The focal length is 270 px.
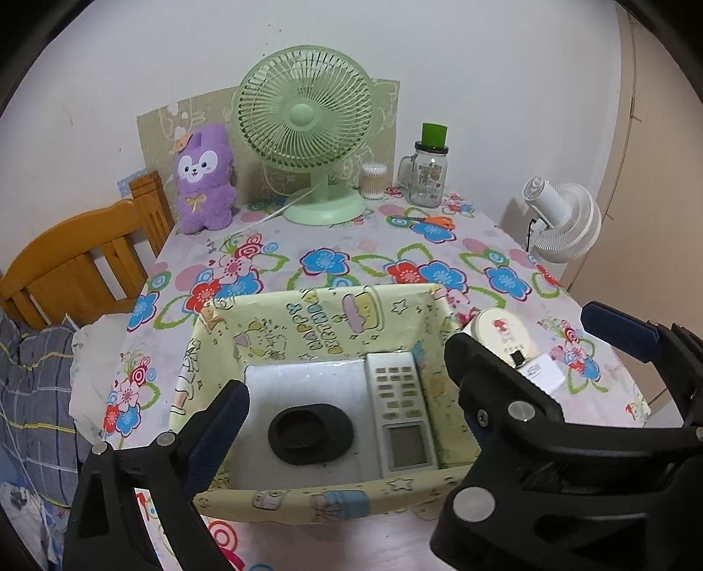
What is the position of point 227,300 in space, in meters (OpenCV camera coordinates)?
(-0.099, -0.005, 0.197)

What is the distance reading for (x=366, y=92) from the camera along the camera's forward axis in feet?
0.98

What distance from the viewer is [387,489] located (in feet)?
0.36

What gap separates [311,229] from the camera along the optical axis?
0.47m

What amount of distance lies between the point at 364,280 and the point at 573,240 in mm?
670

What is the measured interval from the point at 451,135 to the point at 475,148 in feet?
0.31

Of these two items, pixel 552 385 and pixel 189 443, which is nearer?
pixel 189 443

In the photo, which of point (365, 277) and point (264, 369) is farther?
point (365, 277)

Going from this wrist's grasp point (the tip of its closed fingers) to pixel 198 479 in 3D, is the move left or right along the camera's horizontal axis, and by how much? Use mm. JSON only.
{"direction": "left", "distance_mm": 49}

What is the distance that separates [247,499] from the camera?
100 mm

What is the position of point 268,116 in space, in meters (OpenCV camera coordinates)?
(-0.122, -0.272, 0.301)

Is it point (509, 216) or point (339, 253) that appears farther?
point (509, 216)

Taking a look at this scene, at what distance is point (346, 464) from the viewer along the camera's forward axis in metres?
0.20

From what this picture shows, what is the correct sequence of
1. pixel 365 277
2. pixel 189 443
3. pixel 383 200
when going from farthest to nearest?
pixel 383 200 → pixel 365 277 → pixel 189 443

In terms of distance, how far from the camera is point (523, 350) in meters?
0.25

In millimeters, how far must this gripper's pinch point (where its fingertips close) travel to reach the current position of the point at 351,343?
111

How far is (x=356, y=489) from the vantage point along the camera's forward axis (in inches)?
4.30

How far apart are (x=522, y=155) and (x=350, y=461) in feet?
3.06

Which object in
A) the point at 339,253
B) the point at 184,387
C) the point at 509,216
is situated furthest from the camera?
the point at 509,216

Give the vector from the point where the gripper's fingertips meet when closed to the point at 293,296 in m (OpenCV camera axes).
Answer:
(-0.046, -0.043, 0.073)

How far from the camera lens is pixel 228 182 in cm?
45.7

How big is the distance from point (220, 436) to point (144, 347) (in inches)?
11.69

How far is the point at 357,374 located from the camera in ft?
0.83

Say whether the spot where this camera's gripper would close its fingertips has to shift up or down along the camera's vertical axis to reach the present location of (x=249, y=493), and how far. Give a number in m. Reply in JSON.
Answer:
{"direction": "down", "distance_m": 0.059}

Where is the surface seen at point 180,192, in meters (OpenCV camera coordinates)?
(-0.345, -0.228, 0.420)

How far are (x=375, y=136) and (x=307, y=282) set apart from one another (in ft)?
1.38

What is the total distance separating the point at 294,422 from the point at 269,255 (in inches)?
11.00
